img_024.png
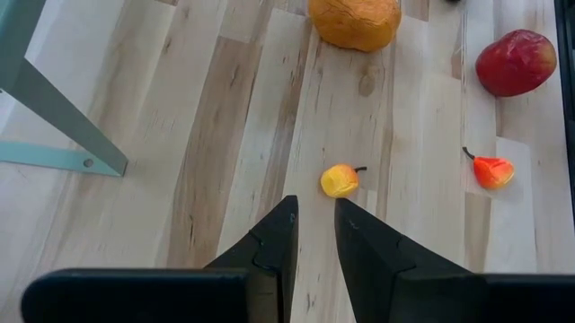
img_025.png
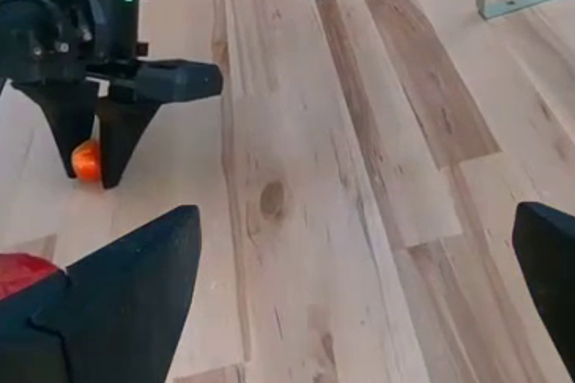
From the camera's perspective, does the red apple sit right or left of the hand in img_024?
Right.
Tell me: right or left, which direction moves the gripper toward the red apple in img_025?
Left.
